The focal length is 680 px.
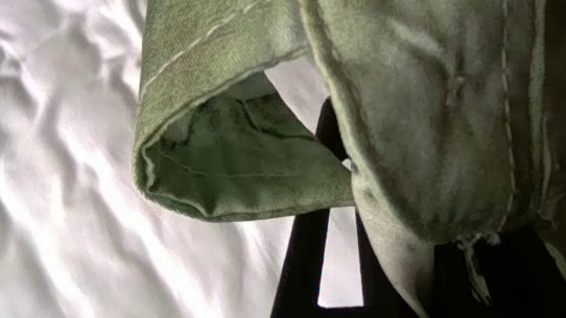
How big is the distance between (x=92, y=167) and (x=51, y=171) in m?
0.033

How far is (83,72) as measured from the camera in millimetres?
537

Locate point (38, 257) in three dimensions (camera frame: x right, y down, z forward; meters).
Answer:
(-0.173, 0.069, 0.492)

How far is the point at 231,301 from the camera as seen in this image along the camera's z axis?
453 millimetres

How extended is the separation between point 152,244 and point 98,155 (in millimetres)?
83

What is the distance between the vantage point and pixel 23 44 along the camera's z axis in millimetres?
557

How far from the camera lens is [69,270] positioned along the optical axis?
0.484m

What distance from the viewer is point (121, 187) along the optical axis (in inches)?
19.50

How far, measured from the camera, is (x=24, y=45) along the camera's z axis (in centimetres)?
55.7

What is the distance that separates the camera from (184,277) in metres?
0.466

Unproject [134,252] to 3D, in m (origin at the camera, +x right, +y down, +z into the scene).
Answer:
(-0.103, 0.065, 0.479)

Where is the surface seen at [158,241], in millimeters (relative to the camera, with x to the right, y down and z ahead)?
(-86, 57, 478)

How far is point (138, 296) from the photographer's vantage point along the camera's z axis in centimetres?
46.8

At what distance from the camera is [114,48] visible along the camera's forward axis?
0.539 meters
